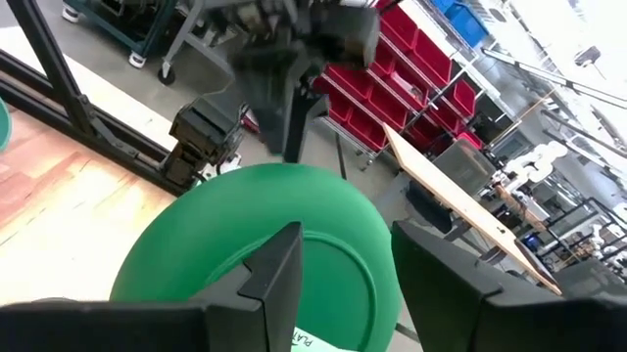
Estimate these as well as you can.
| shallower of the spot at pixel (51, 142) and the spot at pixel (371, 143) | The spot at pixel (51, 142). |
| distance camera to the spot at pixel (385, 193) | 8.6 feet. |
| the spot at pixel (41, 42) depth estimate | 1.3 feet. |
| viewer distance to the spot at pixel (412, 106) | 11.6 feet. |
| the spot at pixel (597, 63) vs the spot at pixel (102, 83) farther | The spot at pixel (597, 63). |
